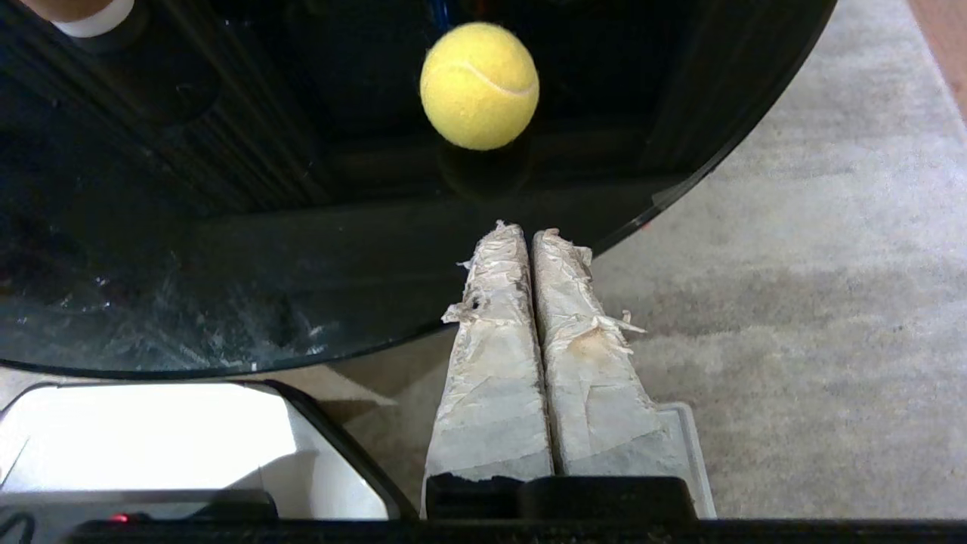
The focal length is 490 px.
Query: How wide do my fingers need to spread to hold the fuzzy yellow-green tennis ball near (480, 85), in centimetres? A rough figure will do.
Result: 6 cm.
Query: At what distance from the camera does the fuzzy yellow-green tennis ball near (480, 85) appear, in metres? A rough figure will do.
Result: 0.24 m.
